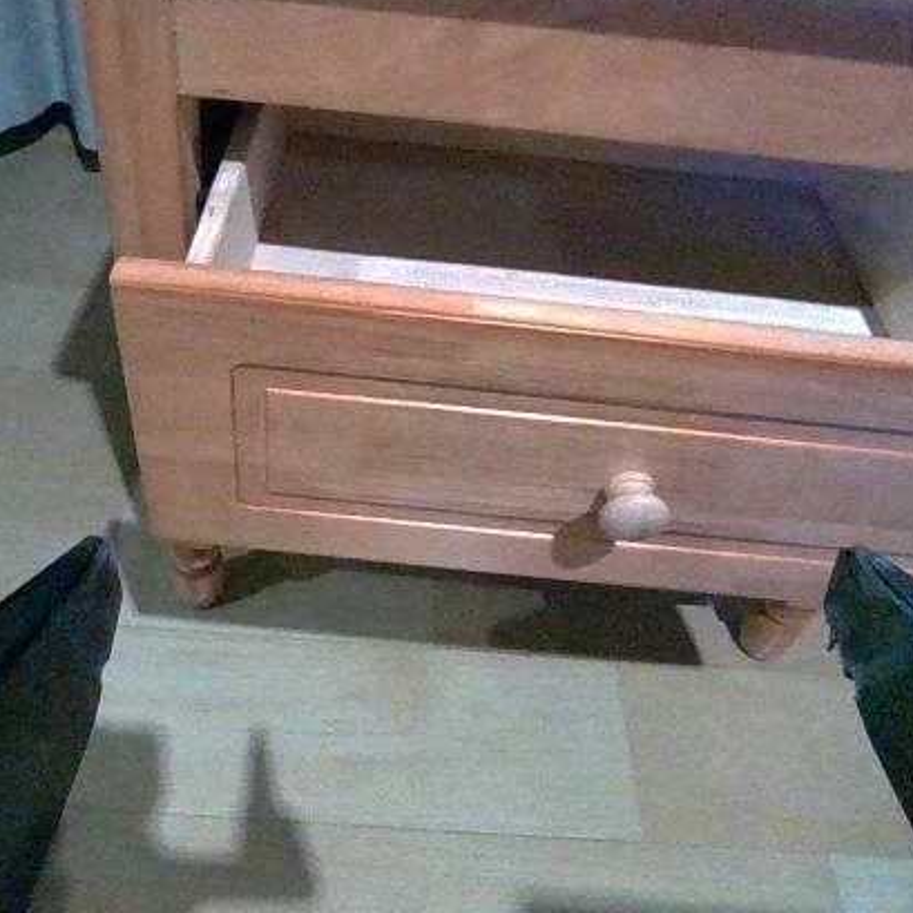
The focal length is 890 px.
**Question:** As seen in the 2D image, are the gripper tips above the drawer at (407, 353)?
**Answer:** no

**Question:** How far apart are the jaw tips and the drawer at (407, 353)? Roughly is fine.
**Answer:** 20 cm

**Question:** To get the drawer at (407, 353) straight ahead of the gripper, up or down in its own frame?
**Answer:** down

